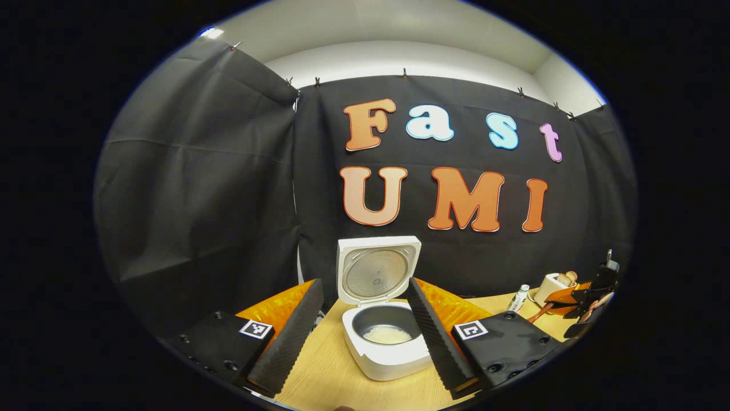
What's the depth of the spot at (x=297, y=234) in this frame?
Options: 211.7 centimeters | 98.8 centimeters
98.8 centimeters

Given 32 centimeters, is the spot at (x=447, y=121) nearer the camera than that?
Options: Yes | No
No

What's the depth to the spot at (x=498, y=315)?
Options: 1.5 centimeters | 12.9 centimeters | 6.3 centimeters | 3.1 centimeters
6.3 centimeters

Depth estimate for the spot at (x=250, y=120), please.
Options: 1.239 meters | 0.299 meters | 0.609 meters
0.609 meters

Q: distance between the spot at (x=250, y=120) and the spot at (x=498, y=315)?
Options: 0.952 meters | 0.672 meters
0.952 meters

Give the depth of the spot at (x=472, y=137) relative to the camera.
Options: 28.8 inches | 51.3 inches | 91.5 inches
28.8 inches

